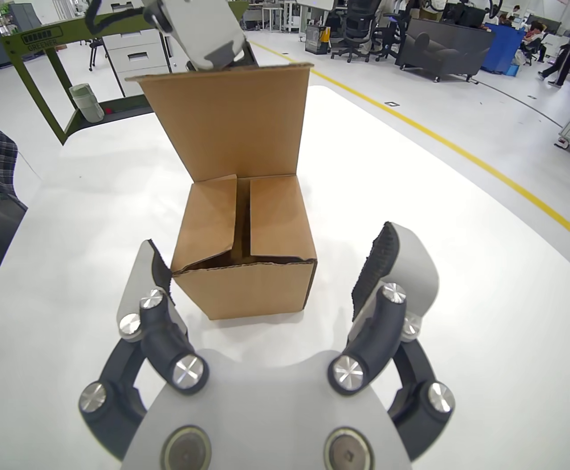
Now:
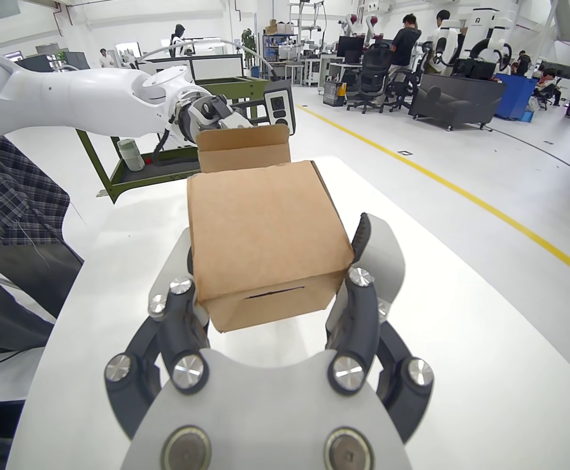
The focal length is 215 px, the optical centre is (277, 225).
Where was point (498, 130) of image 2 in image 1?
[484, 83]
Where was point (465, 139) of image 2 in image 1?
[451, 92]
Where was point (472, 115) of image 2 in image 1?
[459, 66]
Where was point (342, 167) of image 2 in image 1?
[333, 97]
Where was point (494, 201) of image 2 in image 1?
[479, 154]
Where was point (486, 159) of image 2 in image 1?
[471, 111]
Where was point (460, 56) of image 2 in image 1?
[450, 1]
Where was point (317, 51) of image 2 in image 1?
out of view
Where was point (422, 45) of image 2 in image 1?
out of view
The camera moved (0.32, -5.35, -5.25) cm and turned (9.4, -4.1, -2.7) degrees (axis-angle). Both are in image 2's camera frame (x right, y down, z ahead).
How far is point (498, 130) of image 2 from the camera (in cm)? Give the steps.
Match in image 1: (484, 83)
Lens distortion: too large to triangulate
Estimated depth ≈ 344.8 cm
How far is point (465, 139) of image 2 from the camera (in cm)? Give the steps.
Match in image 1: (451, 92)
Lens distortion: too large to triangulate
Estimated depth ≈ 298.8 cm
